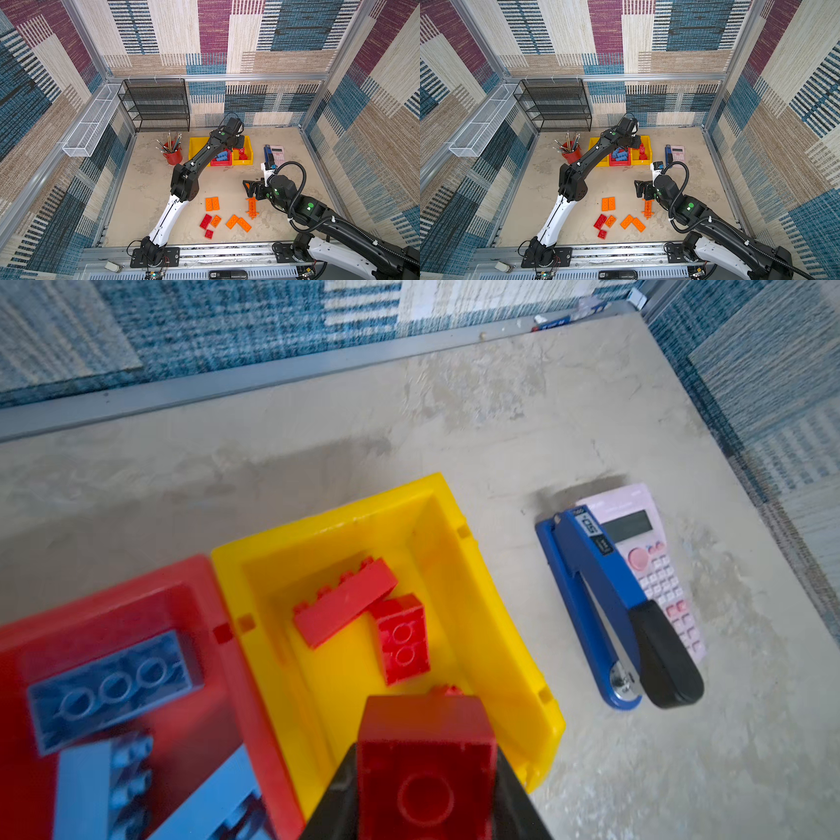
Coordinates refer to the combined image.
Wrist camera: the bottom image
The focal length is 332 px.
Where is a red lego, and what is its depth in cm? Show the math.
Location: (425, 788)
Edge pixels: (356, 781), (494, 781)
Span in pixels = 494 - 356 = 138 px
True span ≈ 3.1 cm
Depth = focal length × true span / span in pixels = 332 × 3.1 / 138 = 7.5 cm
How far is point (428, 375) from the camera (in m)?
0.297
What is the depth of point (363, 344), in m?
0.308
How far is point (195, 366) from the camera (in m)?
0.264
